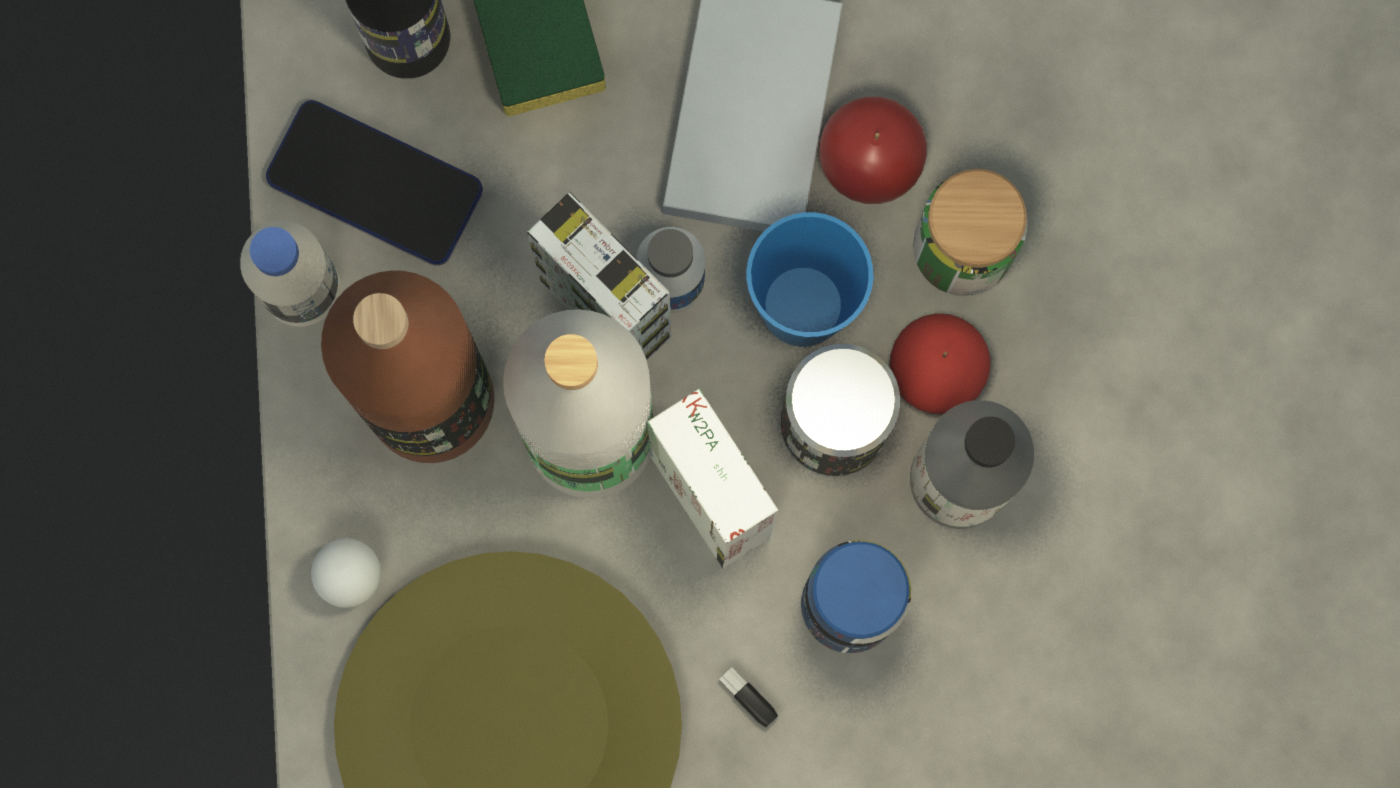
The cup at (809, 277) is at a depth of 1.88 meters.
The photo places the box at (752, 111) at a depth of 1.88 meters.
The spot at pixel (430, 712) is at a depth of 1.84 meters.
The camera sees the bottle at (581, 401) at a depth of 1.59 meters.
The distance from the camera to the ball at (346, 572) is 1.81 meters.
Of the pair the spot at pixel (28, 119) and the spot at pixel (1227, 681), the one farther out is the spot at pixel (28, 119).
